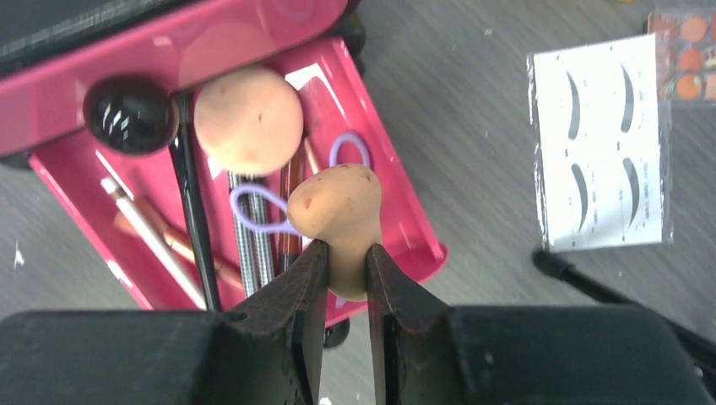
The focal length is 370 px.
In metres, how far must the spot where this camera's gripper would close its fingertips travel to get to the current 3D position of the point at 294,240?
0.081

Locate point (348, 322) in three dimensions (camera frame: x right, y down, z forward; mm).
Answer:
(-3, 74, 232)

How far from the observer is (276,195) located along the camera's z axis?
0.719 ft

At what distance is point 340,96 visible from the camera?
0.208 meters

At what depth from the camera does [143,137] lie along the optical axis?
5.08 inches

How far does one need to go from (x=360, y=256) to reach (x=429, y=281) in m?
0.171

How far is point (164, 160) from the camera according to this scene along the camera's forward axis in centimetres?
21.4

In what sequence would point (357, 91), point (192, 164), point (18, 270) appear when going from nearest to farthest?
point (357, 91) → point (192, 164) → point (18, 270)

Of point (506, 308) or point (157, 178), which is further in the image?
point (157, 178)

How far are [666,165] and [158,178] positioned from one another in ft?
1.172

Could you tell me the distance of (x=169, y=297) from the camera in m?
0.225

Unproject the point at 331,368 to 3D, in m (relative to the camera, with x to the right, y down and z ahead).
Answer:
(-0.018, 0.133, 0.300)

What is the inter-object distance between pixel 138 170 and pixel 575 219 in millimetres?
309

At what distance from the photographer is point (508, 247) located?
288 mm

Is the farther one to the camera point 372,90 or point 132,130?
point 372,90

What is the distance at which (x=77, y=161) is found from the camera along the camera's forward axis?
0.203 meters

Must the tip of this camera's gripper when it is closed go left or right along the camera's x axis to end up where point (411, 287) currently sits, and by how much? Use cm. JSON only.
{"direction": "right", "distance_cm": 1.8}

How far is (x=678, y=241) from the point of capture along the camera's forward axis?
0.285m

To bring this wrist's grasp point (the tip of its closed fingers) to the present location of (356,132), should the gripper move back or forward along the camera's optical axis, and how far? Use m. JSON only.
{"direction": "forward", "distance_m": 0.065}

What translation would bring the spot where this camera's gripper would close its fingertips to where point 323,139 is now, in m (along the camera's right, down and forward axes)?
(-0.015, -0.058, 0.066)

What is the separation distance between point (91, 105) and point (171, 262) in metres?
0.119

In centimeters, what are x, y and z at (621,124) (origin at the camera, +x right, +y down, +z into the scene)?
(20.1, -6.2, 27.1)

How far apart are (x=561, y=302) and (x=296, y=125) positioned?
24.9cm

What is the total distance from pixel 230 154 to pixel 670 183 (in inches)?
12.44

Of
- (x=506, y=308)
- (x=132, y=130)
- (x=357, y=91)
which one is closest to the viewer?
(x=506, y=308)

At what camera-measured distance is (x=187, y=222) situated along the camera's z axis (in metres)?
0.211

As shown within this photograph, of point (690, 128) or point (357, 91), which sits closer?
point (357, 91)
